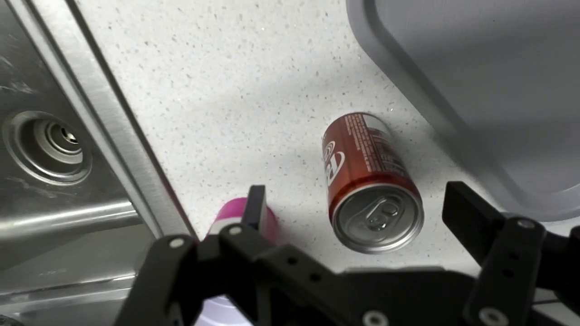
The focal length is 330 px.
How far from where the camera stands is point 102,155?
0.998 ft

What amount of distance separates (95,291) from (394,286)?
0.429 m

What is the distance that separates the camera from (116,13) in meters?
0.244

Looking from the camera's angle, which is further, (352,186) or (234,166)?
(234,166)

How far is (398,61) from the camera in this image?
0.238 meters

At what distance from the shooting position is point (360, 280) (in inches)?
3.64

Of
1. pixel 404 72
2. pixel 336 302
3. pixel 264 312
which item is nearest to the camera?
pixel 336 302

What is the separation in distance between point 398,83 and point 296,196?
5.23 inches

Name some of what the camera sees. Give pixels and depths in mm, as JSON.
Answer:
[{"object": "brown dr pepper can", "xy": [371, 181], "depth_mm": 182}]

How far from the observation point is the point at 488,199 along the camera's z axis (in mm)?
303

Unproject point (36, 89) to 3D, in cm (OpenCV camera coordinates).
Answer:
(-21.7, -6.3, 28.2)

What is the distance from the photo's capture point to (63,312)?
1.395ft

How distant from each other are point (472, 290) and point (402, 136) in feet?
0.692

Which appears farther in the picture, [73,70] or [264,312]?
[73,70]

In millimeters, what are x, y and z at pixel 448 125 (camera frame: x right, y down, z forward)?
(123, -30, 263)

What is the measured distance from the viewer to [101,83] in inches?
10.50

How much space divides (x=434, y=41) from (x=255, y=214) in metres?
0.192

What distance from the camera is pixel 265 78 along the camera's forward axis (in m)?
0.260
